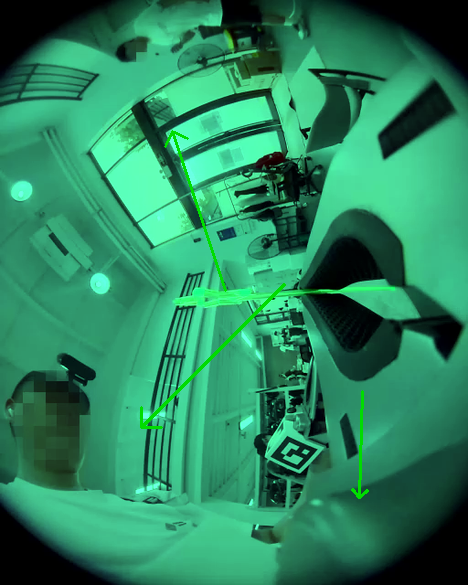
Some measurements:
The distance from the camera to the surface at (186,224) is 3.48m.
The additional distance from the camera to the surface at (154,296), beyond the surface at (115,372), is 1.64m.
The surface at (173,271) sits 4.45m from the camera.
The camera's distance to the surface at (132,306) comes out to 4.01m.
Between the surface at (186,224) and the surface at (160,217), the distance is 0.78m.
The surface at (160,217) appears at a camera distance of 3.33m.
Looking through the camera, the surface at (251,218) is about 3.06m away.
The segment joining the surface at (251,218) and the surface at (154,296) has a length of 3.84m.
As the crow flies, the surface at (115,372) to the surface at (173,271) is 3.50m.
